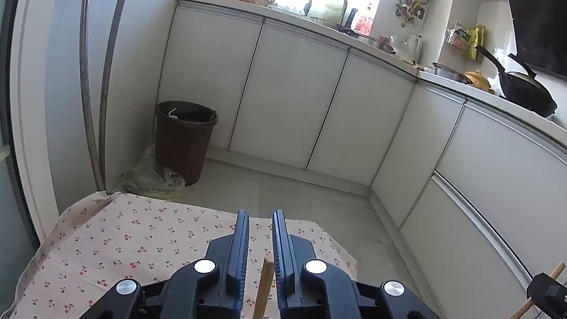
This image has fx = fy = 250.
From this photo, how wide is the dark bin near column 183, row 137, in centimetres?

Approximately 21.1 cm

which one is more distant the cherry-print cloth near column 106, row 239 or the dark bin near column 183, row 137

The dark bin

